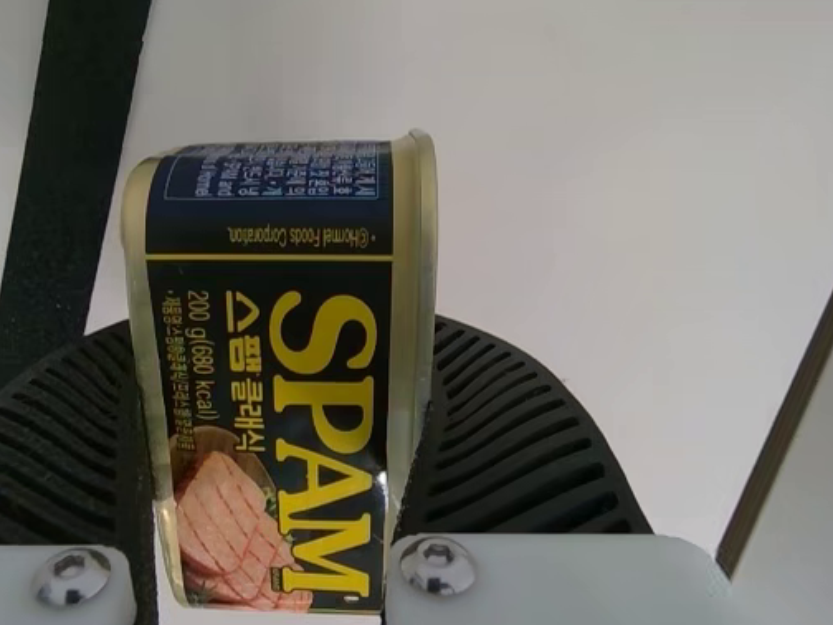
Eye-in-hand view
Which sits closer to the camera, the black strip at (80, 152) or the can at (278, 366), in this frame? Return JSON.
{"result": "can"}
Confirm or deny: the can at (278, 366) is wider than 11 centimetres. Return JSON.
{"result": false}
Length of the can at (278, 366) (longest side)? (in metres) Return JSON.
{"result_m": 0.079}
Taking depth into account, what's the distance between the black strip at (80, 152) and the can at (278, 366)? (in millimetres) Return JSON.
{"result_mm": 117}
